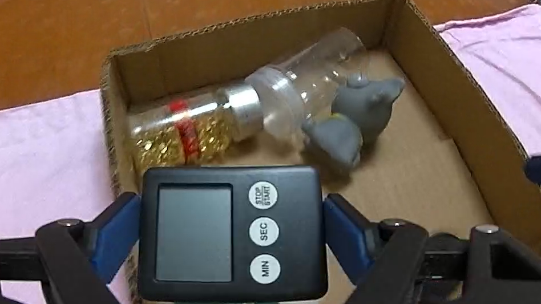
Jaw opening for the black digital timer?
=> 5.7 cm.
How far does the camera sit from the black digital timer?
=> 12.5 cm.
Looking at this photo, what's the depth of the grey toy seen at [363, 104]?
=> 27.4 cm.
